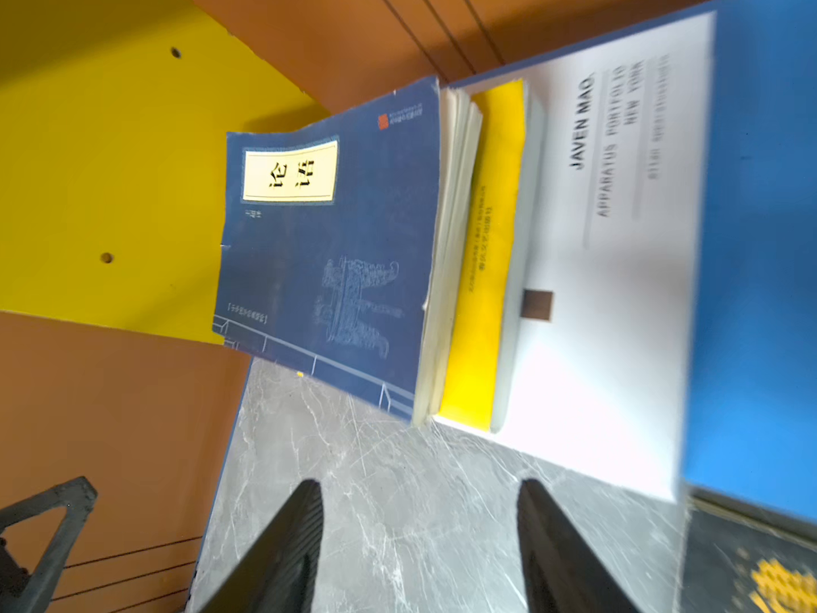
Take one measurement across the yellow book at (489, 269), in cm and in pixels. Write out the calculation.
True span ≈ 14.2 cm
Edge pixels: (473, 427), (509, 82)
Span in the image = √((509 − 473)² + (427 − 82)²) = 347 px
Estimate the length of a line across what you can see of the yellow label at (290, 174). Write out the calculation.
True span ≈ 3.1 cm
Edge pixels: (290, 150), (290, 201)
Span in the image = 201 − 150 = 51 px
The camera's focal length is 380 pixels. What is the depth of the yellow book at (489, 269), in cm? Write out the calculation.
Depth = focal length × true span / span in the image = 380 × 14.2 / 347 = 15.6 cm
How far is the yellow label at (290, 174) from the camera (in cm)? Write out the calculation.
Depth = focal length × true span / span in the image = 380 × 3.1 / 51 = 23.1 cm
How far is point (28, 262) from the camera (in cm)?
19.6
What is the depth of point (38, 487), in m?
0.462
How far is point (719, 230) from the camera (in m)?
0.155
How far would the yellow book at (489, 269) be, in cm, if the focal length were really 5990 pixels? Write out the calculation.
Depth = focal length × true span / span in the image = 5990 × 14.2 / 347 = 245.1 cm
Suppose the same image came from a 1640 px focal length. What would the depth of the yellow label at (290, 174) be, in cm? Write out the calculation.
Depth = focal length × true span / span in the image = 1640 × 3.1 / 51 = 99.7 cm
